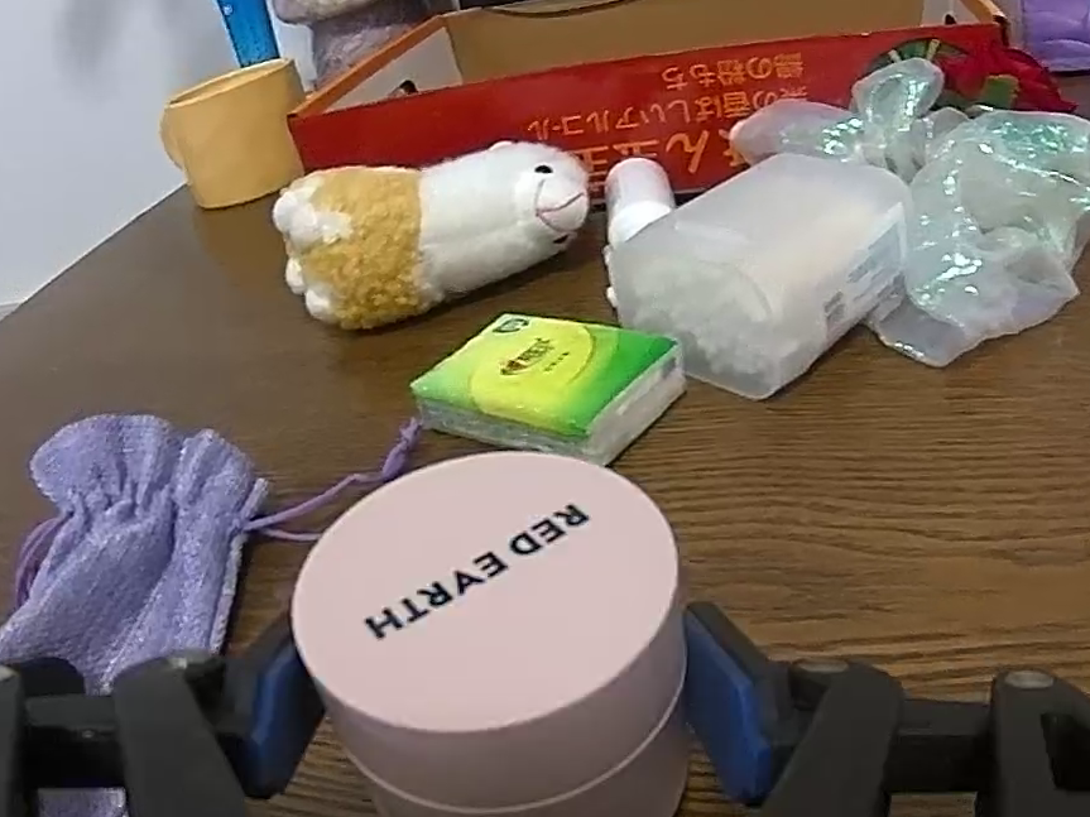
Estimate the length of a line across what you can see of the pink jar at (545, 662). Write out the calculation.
Actual size ≈ 4.7 cm
Endpoints: (307, 668), (686, 659)
Size in pixels = √((686 − 307)² + (668 − 659)²) = 379 px
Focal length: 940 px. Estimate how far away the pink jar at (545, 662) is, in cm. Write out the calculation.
Distance = focal length × actual size ÷ size in pixels = 940 × 4.7 ÷ 379 = 11.7 cm
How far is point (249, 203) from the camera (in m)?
0.589
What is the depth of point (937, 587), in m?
0.189
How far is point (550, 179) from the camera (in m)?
0.350
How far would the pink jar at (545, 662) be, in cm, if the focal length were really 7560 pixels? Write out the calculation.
Distance = focal length × actual size ÷ size in pixels = 7560 × 4.7 ÷ 379 = 93.8 cm
